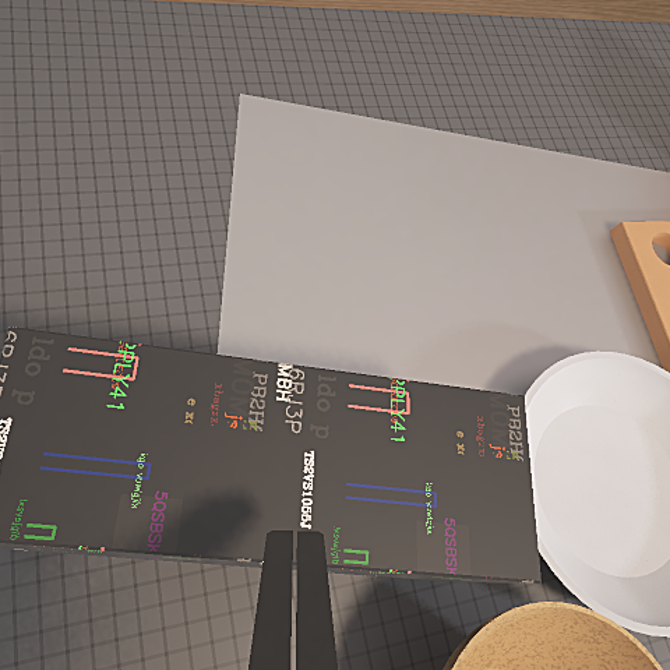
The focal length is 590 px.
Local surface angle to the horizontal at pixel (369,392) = 0 degrees
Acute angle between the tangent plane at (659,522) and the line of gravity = 90 degrees
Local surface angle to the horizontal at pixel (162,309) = 0 degrees
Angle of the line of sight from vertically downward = 27 degrees
